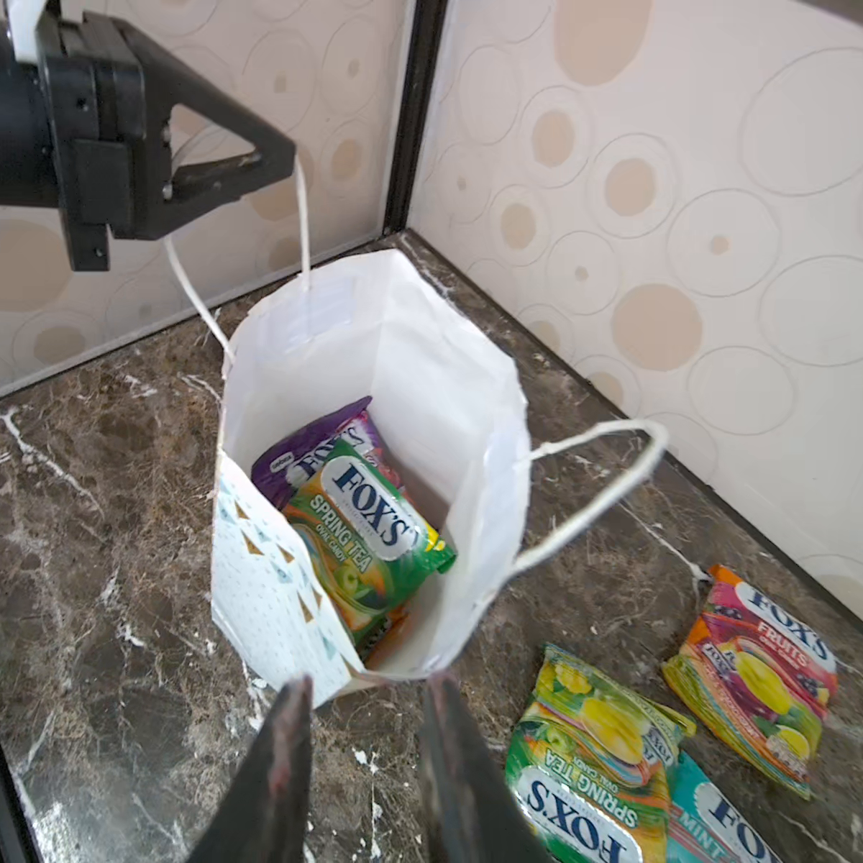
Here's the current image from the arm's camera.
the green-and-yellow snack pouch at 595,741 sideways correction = right: 19 centimeters
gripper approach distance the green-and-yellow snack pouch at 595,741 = 18 centimeters
